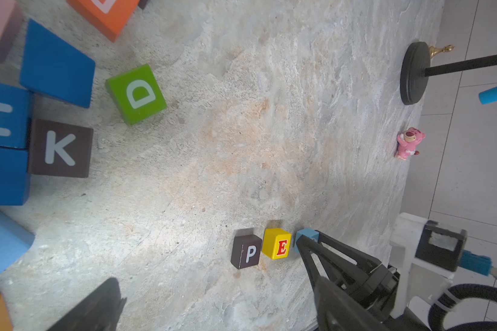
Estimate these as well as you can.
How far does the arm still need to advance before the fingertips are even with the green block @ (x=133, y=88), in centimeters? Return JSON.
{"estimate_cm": 7.8}
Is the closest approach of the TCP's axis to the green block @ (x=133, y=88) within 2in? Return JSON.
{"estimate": false}
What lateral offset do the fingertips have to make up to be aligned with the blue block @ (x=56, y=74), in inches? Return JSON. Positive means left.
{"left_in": 3.5}
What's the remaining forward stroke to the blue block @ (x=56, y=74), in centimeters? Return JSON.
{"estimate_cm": 5.7}
